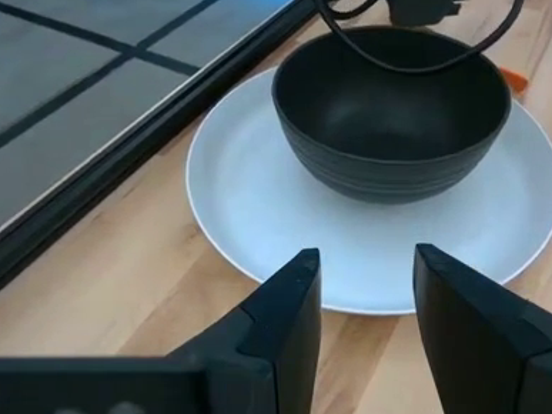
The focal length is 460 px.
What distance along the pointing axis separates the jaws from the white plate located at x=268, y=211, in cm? 19.1 cm
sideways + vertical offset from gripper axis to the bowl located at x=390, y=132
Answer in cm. 3.9 cm right, 2.4 cm down
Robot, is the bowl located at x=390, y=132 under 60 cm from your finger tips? yes
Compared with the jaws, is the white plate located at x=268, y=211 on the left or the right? left
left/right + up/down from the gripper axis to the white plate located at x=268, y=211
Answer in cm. 4.7 cm left, 6.7 cm down
